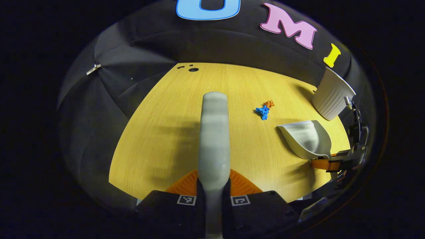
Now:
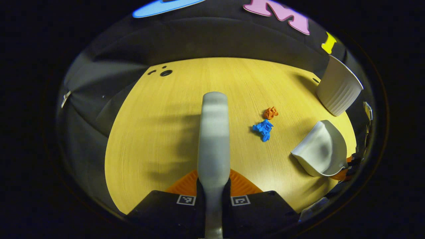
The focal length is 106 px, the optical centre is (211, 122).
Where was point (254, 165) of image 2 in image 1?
[255, 134]
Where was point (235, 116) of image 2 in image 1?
[244, 103]
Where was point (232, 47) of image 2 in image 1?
[247, 58]
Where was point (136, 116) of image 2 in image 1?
[167, 95]
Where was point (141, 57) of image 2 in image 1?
[173, 53]
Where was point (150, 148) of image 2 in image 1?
[179, 115]
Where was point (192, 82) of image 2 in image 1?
[214, 79]
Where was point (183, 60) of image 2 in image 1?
[207, 63]
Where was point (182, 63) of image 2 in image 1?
[206, 65]
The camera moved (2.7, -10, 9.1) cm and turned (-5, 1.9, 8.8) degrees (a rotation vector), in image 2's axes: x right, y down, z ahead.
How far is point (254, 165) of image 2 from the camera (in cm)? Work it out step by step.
Same point in image 1: (255, 134)
Lens distortion: too large to triangulate
Depth: about 18.1 cm
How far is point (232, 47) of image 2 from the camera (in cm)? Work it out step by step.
Same point in image 1: (247, 58)
Lens distortion: too large to triangulate
Depth: about 34.7 cm
